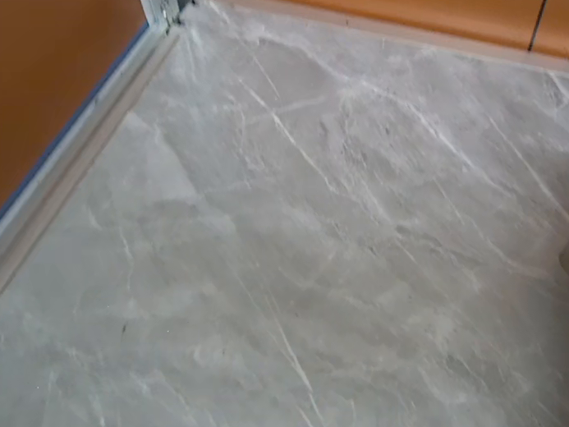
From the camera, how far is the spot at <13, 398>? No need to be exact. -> 0.32 metres
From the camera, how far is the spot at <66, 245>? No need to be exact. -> 0.37 metres
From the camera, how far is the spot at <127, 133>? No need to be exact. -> 0.42 metres
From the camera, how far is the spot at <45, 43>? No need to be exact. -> 0.40 metres
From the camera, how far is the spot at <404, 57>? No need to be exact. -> 0.44 metres
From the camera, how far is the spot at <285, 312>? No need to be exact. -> 0.33 metres
